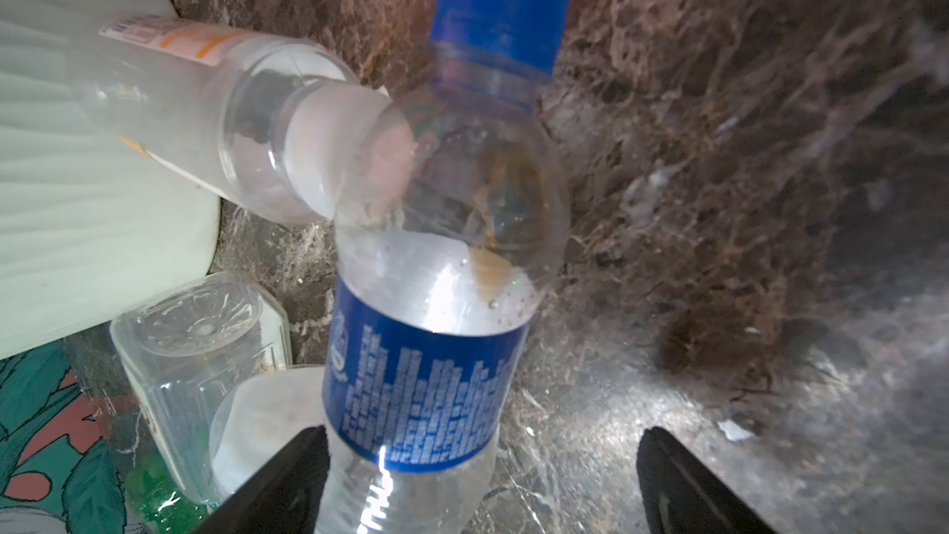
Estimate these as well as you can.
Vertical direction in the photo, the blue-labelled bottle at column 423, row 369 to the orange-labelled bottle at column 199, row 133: up.
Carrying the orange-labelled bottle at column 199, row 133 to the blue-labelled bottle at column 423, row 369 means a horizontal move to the right in the frame.
